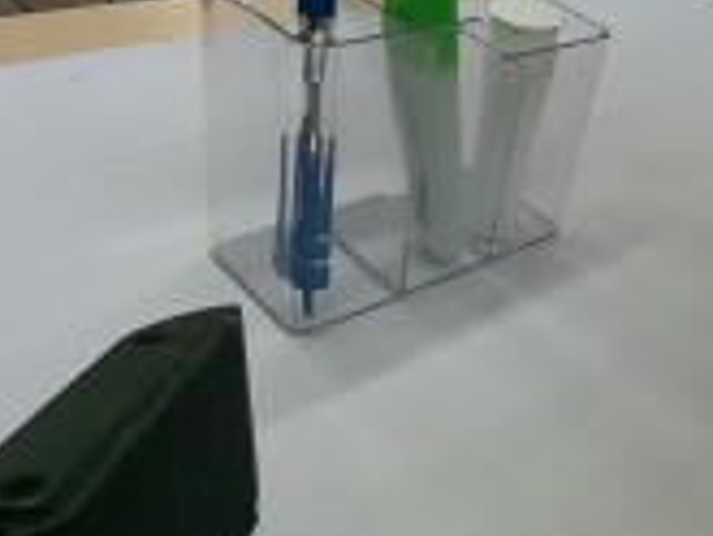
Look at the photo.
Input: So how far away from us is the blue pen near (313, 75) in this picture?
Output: 258 mm
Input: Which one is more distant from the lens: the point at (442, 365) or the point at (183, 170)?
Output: the point at (183, 170)
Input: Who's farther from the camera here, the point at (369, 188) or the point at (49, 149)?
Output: the point at (49, 149)
